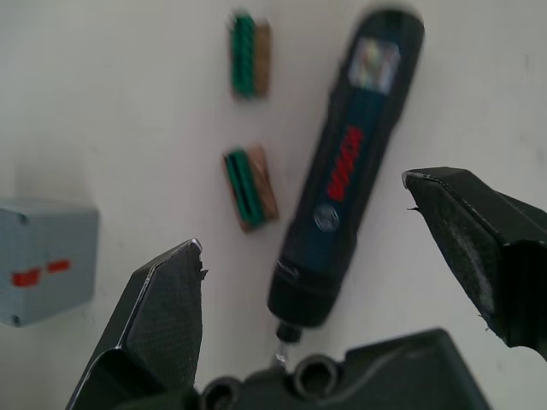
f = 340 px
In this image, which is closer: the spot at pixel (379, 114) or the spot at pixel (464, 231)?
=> The spot at pixel (464, 231)
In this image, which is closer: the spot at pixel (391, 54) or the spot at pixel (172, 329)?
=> The spot at pixel (172, 329)
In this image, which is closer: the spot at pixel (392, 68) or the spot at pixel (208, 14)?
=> The spot at pixel (392, 68)
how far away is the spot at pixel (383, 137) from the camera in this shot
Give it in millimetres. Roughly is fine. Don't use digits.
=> One hundred forty-one millimetres
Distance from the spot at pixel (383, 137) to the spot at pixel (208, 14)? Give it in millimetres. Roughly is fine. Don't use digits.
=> One hundred twenty-nine millimetres
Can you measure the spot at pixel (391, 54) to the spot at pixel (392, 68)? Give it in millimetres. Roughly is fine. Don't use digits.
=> Six millimetres
